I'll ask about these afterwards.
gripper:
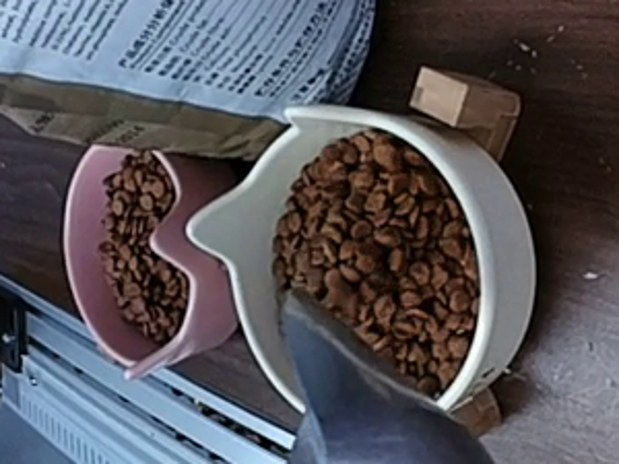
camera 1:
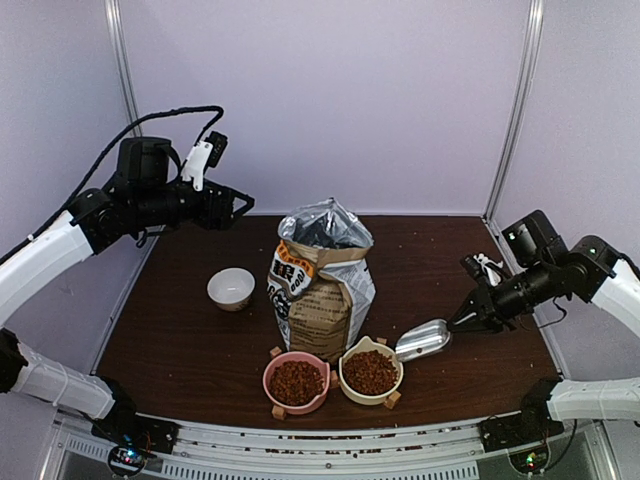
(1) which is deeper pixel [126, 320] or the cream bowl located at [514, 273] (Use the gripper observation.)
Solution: Pixel [126, 320].
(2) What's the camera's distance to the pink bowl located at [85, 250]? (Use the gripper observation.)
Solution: 40.5 cm.
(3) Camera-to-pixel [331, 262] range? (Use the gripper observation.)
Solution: 28.1 cm.
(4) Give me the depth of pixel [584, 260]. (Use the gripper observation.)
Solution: 25.1 cm.
